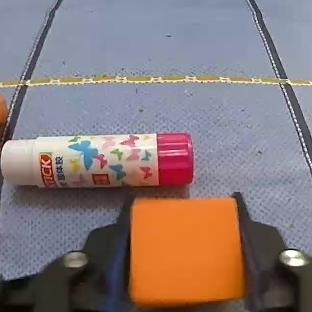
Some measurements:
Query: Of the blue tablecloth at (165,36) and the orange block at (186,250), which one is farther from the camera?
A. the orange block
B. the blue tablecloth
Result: B
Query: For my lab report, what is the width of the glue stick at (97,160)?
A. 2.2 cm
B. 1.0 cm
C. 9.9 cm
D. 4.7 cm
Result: A
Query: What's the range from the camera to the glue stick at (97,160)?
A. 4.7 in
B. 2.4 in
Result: A
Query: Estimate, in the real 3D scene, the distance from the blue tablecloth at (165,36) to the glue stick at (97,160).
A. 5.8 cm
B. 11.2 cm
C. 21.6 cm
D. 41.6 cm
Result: B
